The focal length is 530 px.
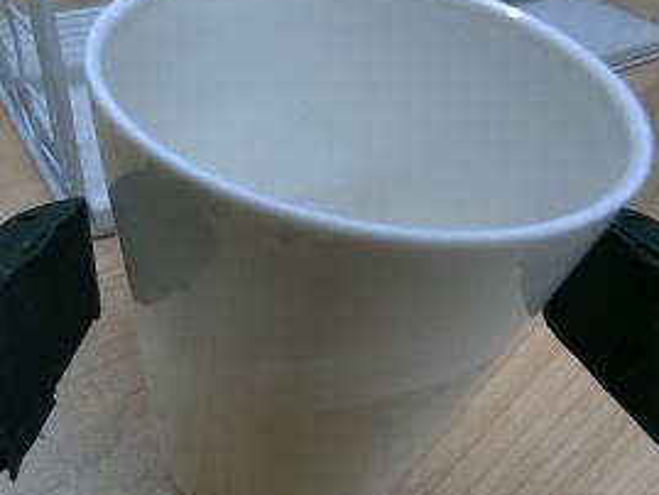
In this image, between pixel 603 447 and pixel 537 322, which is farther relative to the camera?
pixel 537 322

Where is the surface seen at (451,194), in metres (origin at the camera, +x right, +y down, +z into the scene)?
(0.024, -0.011, 0.108)

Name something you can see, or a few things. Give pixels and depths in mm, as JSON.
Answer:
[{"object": "cup", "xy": [353, 248], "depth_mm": 50}]

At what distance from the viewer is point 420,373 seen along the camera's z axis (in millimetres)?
67

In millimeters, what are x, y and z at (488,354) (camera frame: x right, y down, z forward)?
(21, 14, 72)

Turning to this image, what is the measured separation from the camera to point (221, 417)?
0.259ft

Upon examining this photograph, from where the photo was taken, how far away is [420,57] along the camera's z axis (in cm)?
10.3

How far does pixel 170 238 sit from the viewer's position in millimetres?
59

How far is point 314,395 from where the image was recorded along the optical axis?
0.069 metres

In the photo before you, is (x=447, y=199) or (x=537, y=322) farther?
(x=537, y=322)

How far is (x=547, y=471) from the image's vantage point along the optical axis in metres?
0.152

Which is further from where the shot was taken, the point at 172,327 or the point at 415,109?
the point at 415,109

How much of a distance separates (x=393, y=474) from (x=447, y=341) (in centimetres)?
5.0

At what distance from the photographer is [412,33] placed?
10.1 cm

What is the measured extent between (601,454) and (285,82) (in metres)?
0.136

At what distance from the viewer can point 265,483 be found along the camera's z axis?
0.332ft

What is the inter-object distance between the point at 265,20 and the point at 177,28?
0.060ft

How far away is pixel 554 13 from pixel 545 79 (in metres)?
0.330
